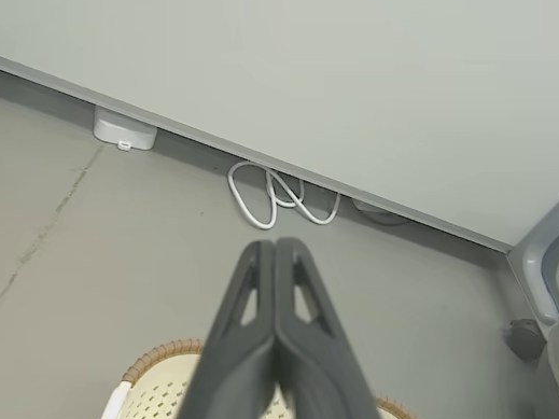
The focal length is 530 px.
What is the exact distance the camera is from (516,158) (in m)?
0.809

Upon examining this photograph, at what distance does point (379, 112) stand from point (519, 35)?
0.685 feet

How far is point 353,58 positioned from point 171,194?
328 mm

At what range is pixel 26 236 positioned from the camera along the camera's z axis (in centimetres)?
63.4

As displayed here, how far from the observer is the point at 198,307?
2.169 ft

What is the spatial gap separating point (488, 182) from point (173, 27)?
21.05 inches

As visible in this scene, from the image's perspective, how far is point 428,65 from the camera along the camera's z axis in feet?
2.359

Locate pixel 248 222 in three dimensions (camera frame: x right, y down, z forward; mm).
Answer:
(-48, 20, 813)

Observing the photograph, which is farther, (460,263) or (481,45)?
(460,263)

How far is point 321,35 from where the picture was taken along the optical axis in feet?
2.290

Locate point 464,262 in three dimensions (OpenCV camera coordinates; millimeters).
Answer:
(347, 99, 973)

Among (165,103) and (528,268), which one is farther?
(528,268)

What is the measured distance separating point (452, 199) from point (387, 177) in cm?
12.2

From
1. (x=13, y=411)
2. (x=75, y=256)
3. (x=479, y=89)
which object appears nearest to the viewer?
(x=13, y=411)

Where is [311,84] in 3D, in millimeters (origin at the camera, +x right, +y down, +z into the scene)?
(46, -177, 743)

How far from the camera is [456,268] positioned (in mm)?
948

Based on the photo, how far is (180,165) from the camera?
2.775 feet

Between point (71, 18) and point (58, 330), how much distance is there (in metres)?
0.408

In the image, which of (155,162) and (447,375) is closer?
(447,375)

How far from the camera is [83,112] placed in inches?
33.26

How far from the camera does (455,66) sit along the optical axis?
2.353 ft

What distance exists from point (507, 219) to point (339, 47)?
428 mm

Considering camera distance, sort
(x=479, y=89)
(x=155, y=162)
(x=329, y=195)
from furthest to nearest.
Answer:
(x=329, y=195) > (x=155, y=162) > (x=479, y=89)
